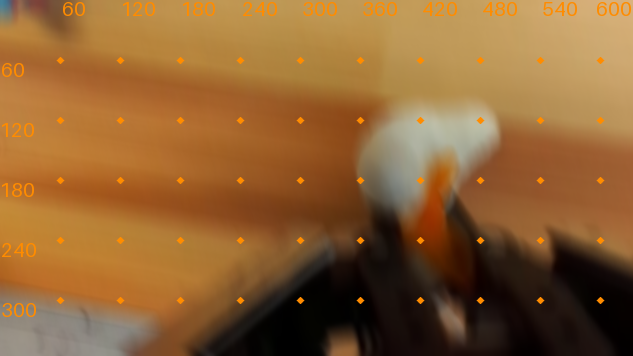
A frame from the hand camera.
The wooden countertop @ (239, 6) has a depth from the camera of 19.0cm.
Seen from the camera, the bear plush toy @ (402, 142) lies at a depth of 15.2cm.
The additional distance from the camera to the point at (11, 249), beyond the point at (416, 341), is 15.1cm.
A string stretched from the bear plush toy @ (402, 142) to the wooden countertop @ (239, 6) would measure 8.7cm.
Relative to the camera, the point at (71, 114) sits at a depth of 21.4cm.
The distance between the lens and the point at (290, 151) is 20.5cm.
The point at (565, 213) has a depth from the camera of 19.3cm.
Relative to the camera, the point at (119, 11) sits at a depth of 19.8cm.
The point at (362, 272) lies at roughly 11.6cm from the camera.
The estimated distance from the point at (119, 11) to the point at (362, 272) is 14.8cm.
